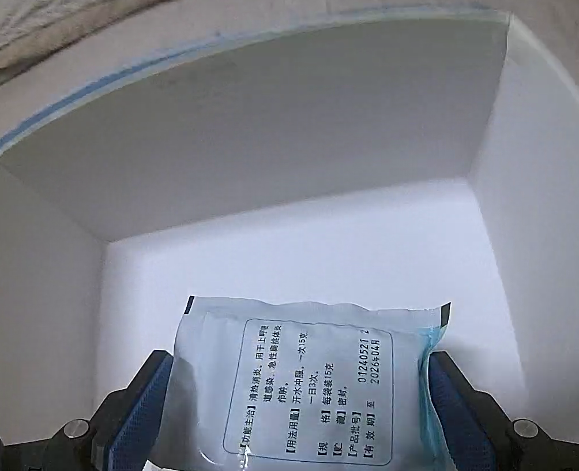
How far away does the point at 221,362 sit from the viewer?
4.32 inches

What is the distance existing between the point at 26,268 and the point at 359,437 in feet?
0.537

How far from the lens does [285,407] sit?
0.101 meters

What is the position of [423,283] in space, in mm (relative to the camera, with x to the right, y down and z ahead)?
(65, 23, 163)

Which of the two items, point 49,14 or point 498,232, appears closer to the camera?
point 498,232

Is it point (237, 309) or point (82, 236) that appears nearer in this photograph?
point (237, 309)

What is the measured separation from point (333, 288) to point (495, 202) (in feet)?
0.300

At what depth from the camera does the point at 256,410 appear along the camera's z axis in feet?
0.330

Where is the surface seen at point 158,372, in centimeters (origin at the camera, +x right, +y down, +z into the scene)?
(-4.1, 4.2, 9.9)

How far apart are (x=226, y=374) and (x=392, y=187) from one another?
0.419 feet

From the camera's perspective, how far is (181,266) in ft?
0.617

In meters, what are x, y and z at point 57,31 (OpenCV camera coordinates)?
(-0.334, -0.299, 0.366)

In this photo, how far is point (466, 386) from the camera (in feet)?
0.287

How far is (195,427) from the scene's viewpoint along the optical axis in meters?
0.097

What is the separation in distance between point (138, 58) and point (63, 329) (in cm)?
28.1

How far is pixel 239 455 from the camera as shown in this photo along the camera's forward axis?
9.2 cm

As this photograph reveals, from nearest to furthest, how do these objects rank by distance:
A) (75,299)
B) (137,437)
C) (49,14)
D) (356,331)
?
(137,437)
(356,331)
(75,299)
(49,14)

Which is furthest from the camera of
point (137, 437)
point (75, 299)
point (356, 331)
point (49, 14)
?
point (49, 14)

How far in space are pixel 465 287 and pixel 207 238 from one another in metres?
0.138

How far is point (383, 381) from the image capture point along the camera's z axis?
0.104m

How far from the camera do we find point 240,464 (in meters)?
0.090

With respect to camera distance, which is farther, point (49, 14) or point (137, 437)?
point (49, 14)

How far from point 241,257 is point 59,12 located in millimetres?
495
